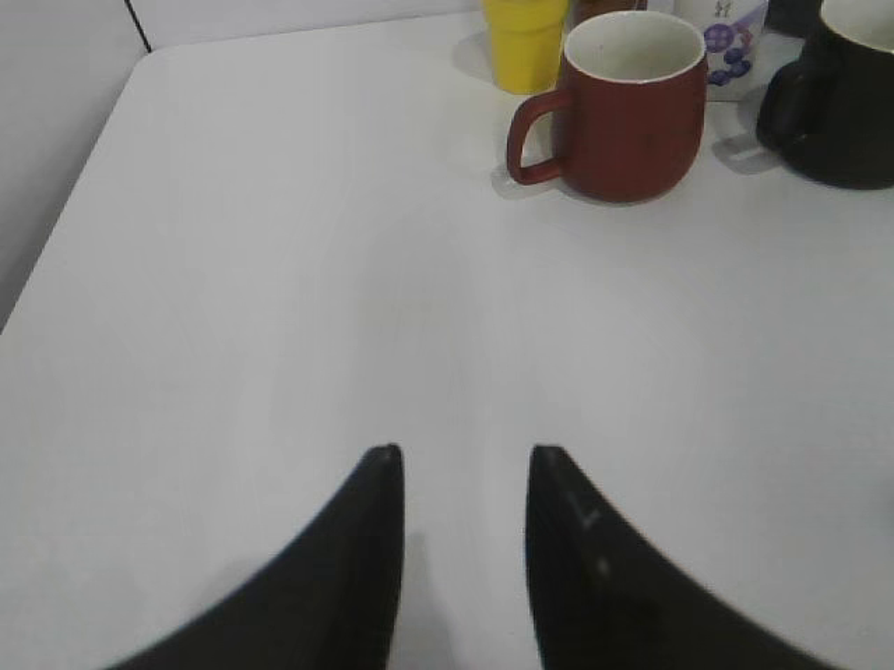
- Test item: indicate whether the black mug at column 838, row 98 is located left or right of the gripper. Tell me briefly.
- Right, that's it.
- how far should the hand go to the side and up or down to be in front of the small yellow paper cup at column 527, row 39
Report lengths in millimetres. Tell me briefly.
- It needs 50 mm right and 80 mm up.
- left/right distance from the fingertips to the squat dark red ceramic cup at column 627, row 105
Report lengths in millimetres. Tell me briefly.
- Something like 91 mm right.
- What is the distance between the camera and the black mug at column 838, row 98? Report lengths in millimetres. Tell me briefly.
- The depth is 377 mm.
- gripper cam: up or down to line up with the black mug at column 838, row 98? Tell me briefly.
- Should be up.
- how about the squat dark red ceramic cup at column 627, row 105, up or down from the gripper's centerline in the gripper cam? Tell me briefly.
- Up, in the image.
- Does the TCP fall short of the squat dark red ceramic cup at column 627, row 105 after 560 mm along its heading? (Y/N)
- N.
